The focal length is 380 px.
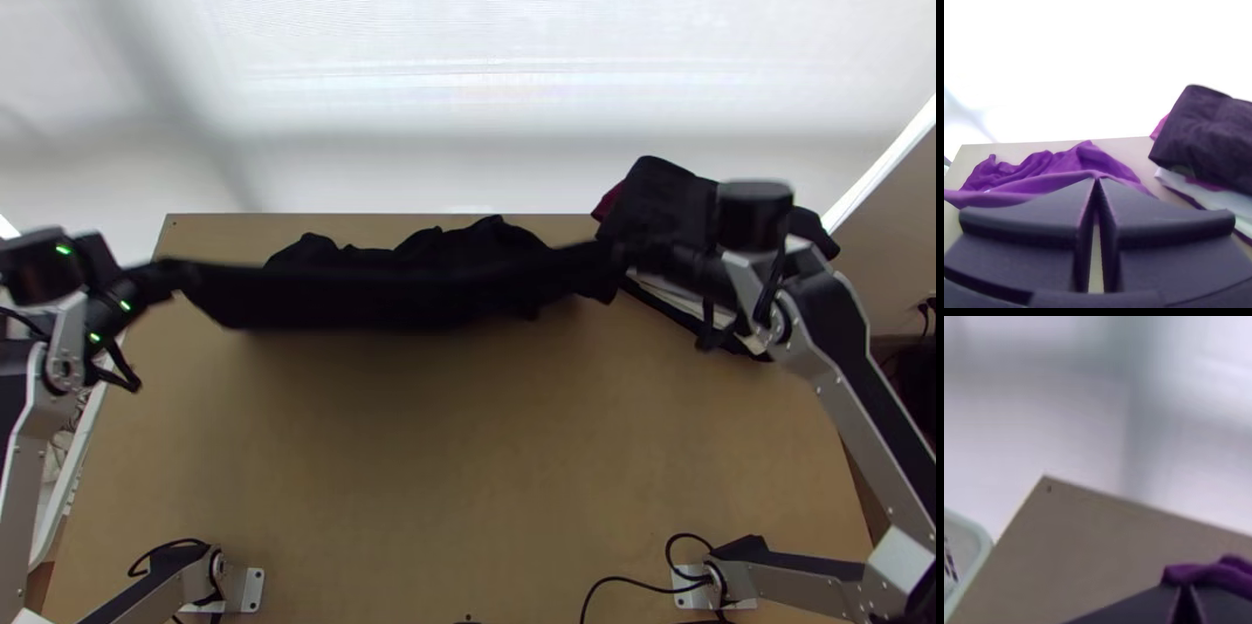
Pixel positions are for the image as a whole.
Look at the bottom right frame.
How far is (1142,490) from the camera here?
62.7 cm

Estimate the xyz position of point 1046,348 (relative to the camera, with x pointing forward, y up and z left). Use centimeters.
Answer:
(51.6, 17.1, 7.8)

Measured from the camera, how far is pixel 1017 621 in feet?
1.337

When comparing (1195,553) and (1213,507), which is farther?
(1213,507)

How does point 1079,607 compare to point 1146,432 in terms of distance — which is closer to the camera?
point 1079,607

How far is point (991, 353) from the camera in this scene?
54.9 cm

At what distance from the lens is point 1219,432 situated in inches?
20.19

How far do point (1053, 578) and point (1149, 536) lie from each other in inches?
5.70

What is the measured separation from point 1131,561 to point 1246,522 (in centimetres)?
24.0

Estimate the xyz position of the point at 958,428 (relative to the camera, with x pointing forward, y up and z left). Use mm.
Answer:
(675, 78, 264)

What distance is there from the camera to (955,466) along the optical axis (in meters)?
0.750

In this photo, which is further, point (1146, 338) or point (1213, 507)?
point (1213, 507)

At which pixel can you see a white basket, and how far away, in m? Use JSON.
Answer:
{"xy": [969, 526], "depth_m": 0.522}

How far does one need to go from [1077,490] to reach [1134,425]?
13.0cm

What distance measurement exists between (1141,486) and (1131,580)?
0.204m

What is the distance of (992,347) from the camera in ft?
1.775

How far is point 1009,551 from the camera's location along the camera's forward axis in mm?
483

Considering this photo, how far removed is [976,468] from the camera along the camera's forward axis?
2.393ft
